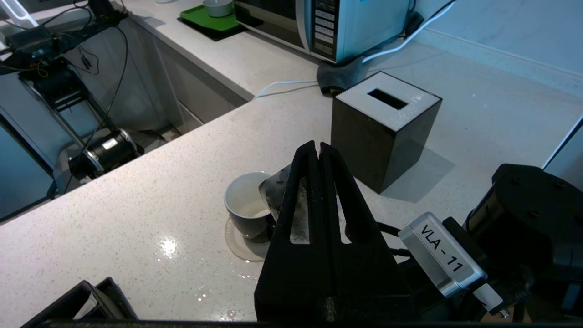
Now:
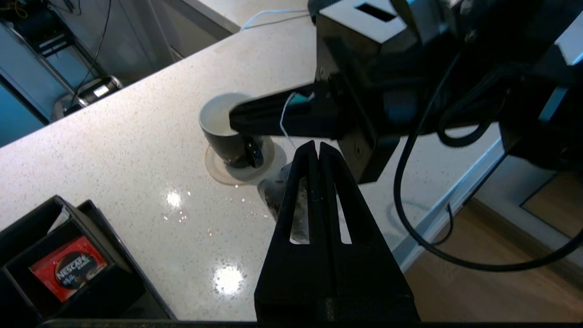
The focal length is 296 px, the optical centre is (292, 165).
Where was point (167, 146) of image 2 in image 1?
[186, 217]
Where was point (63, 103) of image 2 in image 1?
[68, 152]
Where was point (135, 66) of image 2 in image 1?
[141, 116]
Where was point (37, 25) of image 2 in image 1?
[55, 83]
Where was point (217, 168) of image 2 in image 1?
[237, 242]
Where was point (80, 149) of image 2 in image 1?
[99, 219]
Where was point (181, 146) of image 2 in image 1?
[200, 218]
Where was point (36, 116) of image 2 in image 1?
[40, 164]
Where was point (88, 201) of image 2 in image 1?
[108, 278]
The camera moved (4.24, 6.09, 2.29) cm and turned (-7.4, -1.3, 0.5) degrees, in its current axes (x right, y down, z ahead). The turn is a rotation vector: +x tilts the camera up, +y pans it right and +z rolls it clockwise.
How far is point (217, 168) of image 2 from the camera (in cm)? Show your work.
Same point in image 1: (237, 242)
Lens distortion: small
Corrected for the turn = (237, 242) rotated by (7.4, 1.3, -0.5) degrees = (246, 203)
Shift in y = 203 - 168 = 35 px
Pixels from centre = 203 - 165 = 38 px
Depth = (focal length · move down - pixels from centre · move ahead) / shift = (296 · 6.09 - 38 · 2.29) / 35 = (1802.64 - 87.02) / 35 = 1715.62 / 35 = 49.0 cm
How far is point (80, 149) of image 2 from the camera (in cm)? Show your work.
Same point in image 1: (99, 219)
Lens distortion: small
Corrected for the turn = (99, 219) rotated by (7.4, 1.3, -0.5) degrees = (112, 181)
Shift in x = 112 - 80 = 32 px
Pixels from centre = 112 - 292 = -180 px
Depth = (focal length · move right - pixels from centre · move ahead) / shift = (296 · 4.24 - (-180) · 2.29) / 32 = (1255.04 - (-412.2)) / 32 = 1667.24 / 32 = 52.1 cm
